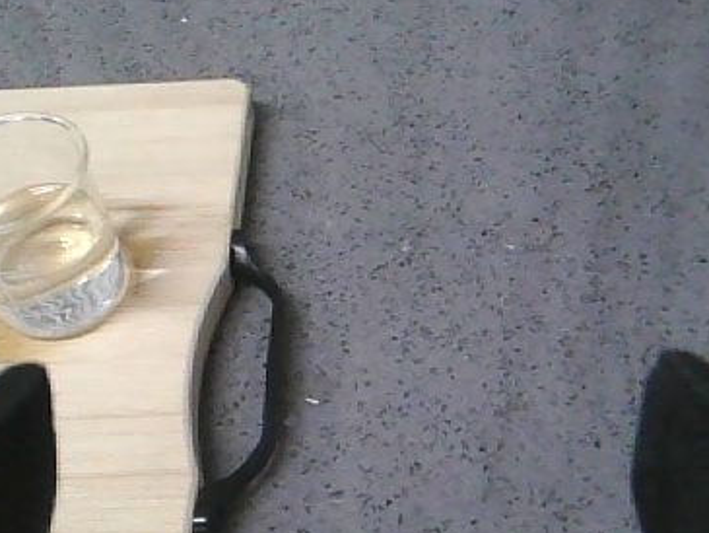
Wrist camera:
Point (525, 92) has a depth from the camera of 15.9 in.
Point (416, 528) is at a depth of 11.5 in.
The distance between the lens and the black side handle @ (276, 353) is 12.7 in.
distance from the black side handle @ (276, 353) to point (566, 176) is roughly 5.4 in
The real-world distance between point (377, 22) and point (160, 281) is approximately 7.1 in.
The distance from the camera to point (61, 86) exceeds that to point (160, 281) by 3.9 in.
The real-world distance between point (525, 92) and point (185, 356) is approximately 7.5 in.
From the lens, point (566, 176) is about 14.7 in away.
